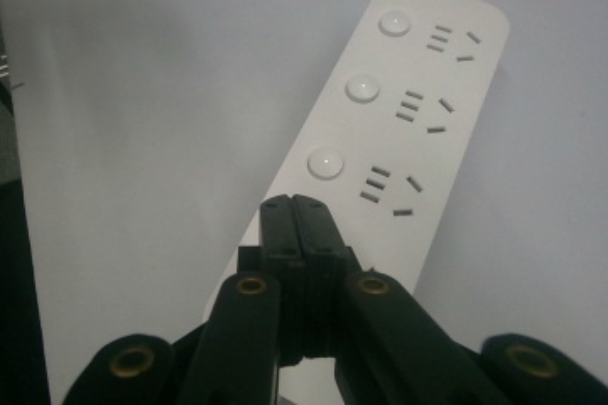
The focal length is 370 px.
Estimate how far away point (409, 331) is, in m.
0.06
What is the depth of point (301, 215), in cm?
9.2
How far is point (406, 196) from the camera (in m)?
0.15
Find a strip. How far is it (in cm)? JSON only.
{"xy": [409, 102], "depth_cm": 16.6}
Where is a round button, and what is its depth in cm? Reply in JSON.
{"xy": [325, 162], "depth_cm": 15.7}
